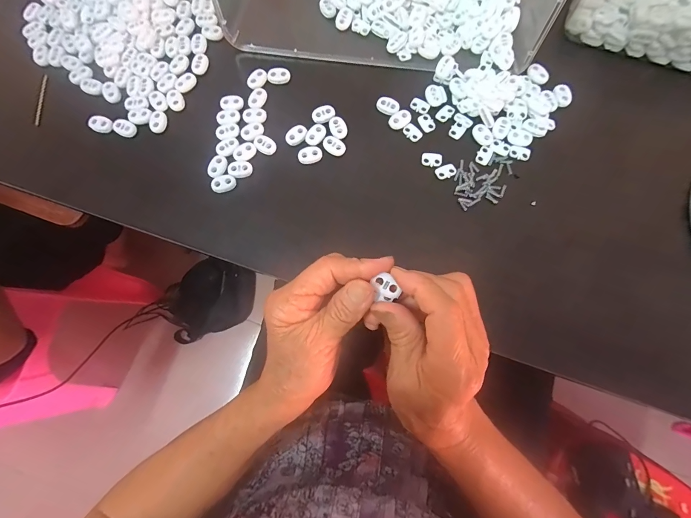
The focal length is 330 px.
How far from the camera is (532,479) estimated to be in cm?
24.4

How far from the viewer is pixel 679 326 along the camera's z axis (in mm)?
287

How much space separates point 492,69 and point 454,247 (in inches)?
7.23

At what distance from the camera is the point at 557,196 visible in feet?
1.003

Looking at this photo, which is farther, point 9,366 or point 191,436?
point 9,366

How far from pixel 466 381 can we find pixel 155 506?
0.837 feet

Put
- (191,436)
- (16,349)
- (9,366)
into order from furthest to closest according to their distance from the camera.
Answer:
1. (9,366)
2. (16,349)
3. (191,436)

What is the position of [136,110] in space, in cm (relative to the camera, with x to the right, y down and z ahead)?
(-20.3, -14.4, 32.2)

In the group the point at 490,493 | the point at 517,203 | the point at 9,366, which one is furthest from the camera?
the point at 9,366

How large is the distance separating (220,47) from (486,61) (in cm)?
27.2

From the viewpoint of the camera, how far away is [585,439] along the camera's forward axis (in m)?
0.525

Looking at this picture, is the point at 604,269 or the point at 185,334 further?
the point at 185,334

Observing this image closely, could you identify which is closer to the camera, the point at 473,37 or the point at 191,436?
the point at 191,436

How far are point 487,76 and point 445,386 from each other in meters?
0.291

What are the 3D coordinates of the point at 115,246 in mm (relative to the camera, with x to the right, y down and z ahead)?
(-566, -31, 818)

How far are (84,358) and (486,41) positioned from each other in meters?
1.120

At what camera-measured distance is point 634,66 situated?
337mm

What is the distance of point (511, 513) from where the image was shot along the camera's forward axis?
22.6 cm

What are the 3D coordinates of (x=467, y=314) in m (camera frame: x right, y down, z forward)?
(0.076, 0.035, 0.207)

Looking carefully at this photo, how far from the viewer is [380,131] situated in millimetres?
319

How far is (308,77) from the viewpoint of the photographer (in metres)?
0.334

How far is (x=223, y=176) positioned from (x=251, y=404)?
198 millimetres

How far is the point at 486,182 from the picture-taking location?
0.307m
